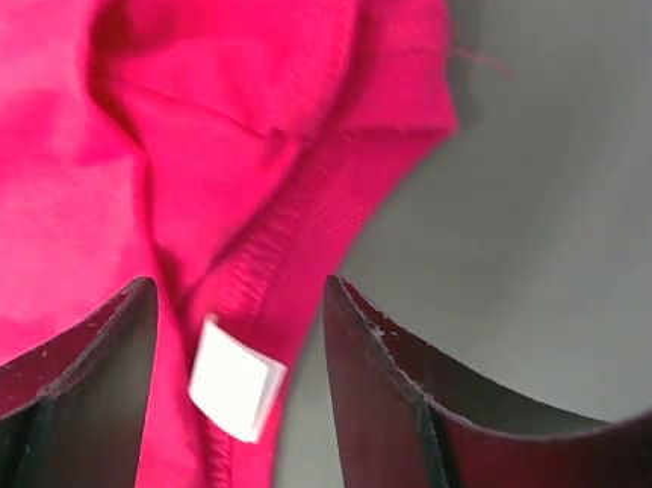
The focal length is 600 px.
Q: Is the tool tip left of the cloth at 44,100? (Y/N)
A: N
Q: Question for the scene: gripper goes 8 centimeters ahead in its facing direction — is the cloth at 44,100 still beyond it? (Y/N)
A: N
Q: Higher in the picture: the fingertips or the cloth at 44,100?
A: the cloth at 44,100
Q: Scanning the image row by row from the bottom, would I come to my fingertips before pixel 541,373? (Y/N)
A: N
